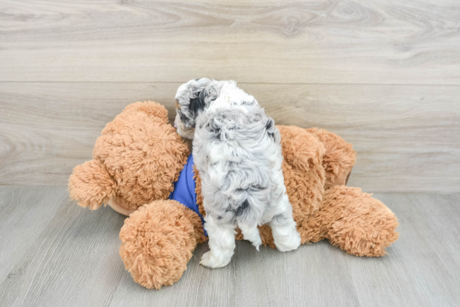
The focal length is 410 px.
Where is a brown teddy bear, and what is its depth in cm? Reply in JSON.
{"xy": [179, 228], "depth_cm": 52.7}
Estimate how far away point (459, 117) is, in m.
0.64
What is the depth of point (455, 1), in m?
0.57
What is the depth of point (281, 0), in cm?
56.9
